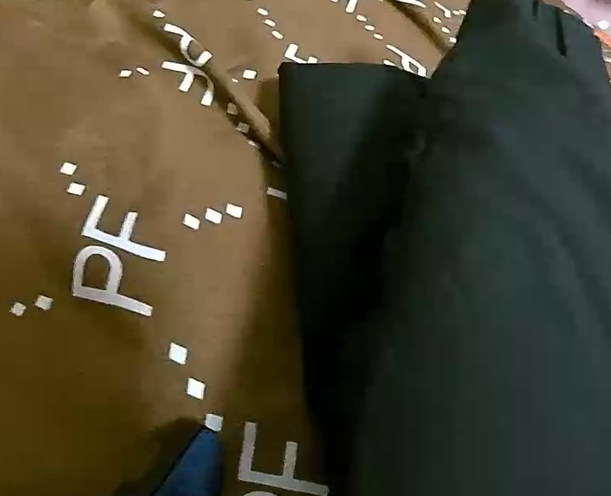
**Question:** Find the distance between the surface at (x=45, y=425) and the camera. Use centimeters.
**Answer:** approximately 10.3 centimeters

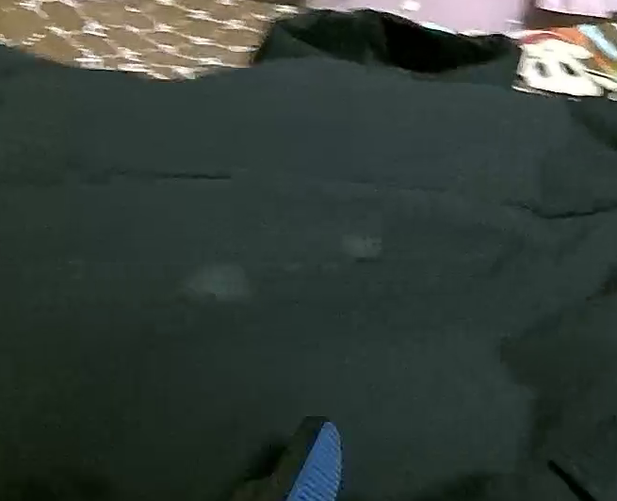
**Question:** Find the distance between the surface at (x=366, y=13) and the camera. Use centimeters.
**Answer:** approximately 44.1 centimeters

